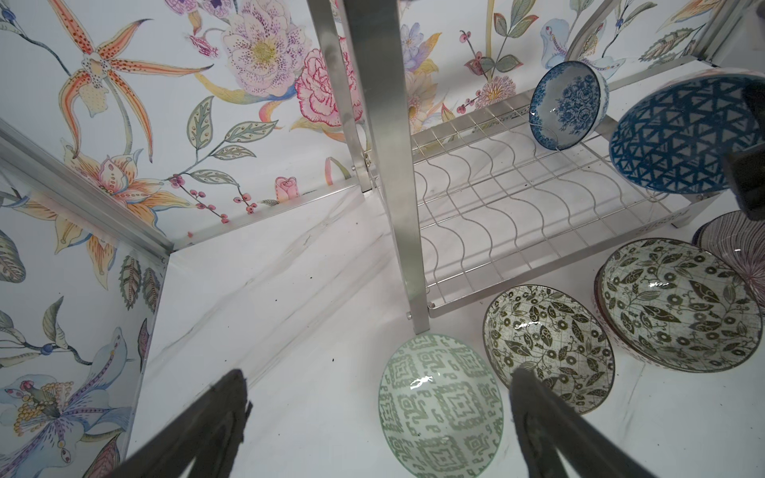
Looking down from my wrist, is the dish rack at x=500, y=208 off to my left?
A: No
B: Yes
A: No
The gripper must shift which way to line up with the pale green patterned bowl at x=439, y=402, left or right?
A: right
B: left
A: right
how much further does the gripper need to advance to be level with the dish rack at x=500, y=208
A: 34.0 centimetres
B: 55.9 centimetres
C: 91.8 centimetres
A: 34.0 centimetres
